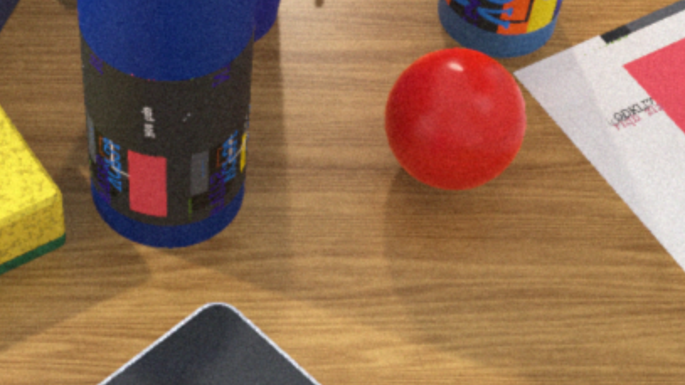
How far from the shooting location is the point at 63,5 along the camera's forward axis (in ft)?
2.220

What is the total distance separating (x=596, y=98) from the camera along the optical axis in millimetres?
671

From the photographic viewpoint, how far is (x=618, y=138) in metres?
0.658

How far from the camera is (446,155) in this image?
0.596 metres

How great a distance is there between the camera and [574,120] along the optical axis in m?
0.662

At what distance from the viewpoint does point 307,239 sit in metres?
0.612

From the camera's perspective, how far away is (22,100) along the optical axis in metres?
0.642

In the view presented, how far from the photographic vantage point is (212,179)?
0.578 metres
